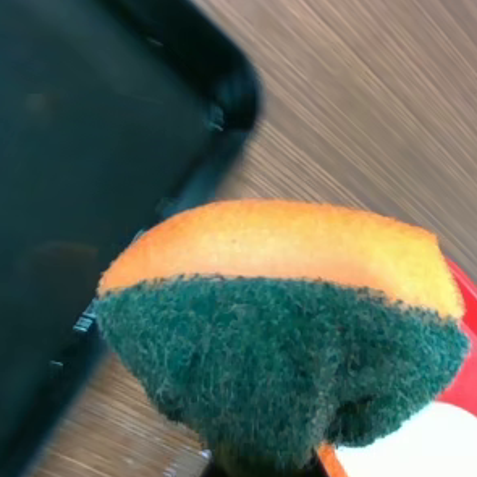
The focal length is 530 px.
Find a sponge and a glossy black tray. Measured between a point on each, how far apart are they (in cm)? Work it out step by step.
Sponge: pixel (278, 308), depth ~ 7.1 cm
Glossy black tray: pixel (46, 109), depth ~ 22.0 cm
Offset in the image plane ~ 12.2 cm
Depth offset = 22.0 - 7.1 = 14.9 cm
Straight-line distance = sqrt(offset in the image plane**2 + depth offset**2) = sqrt(12.2**2 + 14.9**2) = 19.3 cm
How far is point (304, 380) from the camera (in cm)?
7.4
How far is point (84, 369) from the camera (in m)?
0.21
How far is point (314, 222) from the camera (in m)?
0.08
